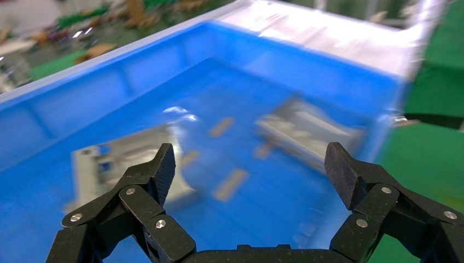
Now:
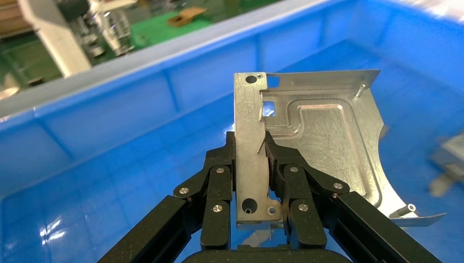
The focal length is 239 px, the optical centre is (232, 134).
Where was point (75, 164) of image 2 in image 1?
out of view
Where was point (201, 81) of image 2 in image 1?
[71, 109]
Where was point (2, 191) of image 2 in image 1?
out of view
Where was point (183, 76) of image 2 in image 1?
[49, 107]
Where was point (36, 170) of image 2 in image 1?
out of view
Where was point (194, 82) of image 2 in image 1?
[63, 111]
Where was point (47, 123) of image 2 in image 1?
out of view
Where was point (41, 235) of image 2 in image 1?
out of view
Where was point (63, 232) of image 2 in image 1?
out of view
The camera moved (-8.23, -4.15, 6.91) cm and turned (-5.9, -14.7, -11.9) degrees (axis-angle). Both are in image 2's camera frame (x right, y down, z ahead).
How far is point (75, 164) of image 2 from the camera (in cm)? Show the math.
Same point in image 1: out of view, so can't triangulate
Depth by eye: about 27.7 cm
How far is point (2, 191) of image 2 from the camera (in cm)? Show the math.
Same point in image 1: out of view, so can't triangulate
Depth by eye: about 25.0 cm
